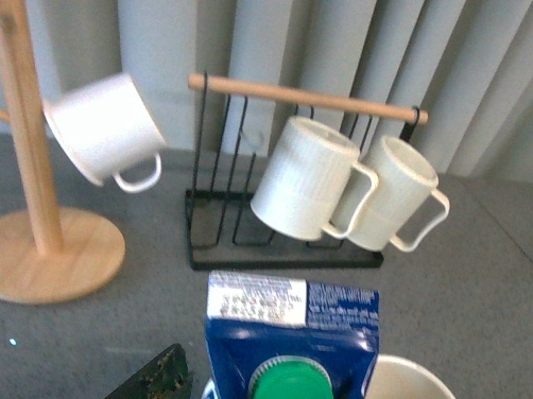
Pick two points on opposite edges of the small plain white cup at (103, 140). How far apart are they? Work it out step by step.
Actual size ≈ 6.9 cm
Opposite edges: (69, 158), (151, 115)
Size in the image = √((151 - 69)² + (158 - 115)²) = 93 px
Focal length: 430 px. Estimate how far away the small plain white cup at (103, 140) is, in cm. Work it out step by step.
Distance from the camera = focal length · actual size / size in the image = 430 · 6.9 / 93 = 31.9 cm
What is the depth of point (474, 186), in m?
0.80
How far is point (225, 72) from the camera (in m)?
0.56
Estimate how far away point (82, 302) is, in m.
0.37
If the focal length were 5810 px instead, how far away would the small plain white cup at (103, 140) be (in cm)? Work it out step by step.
Distance from the camera = focal length · actual size / size in the image = 5810 · 6.9 / 93 = 431.1 cm
